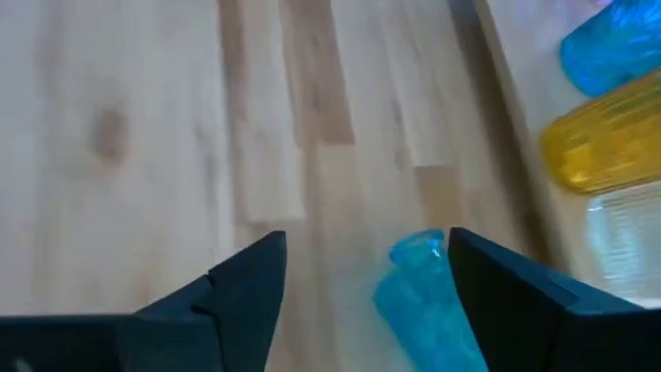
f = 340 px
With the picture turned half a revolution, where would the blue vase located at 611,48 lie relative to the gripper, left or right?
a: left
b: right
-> a
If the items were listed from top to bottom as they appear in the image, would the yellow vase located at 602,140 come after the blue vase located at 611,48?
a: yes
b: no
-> a
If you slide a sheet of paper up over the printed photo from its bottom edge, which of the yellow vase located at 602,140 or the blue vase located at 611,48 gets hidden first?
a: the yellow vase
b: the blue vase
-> a
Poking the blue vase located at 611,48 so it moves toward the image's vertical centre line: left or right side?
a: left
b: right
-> b
